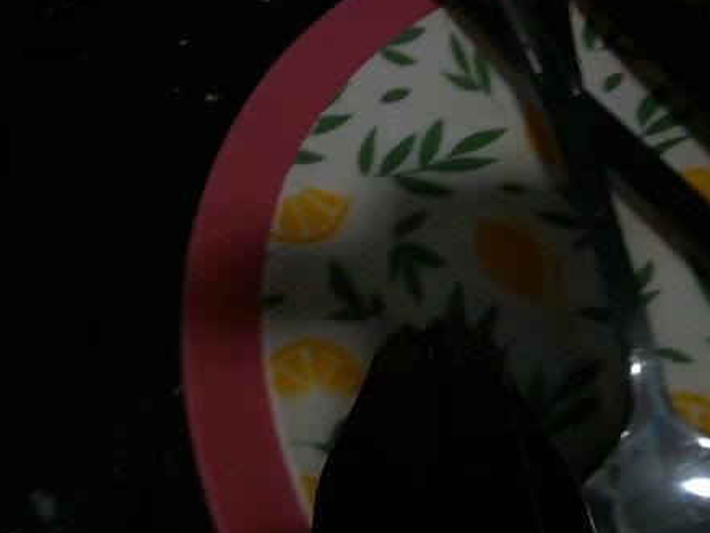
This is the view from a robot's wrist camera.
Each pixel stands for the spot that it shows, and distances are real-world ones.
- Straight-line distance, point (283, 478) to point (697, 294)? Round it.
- About 8cm
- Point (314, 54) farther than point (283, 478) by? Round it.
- About 4cm
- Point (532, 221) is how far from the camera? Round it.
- About 14cm
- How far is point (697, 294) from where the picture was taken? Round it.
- About 12cm
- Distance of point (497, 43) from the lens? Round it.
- About 16cm
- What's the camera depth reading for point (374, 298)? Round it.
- About 13cm
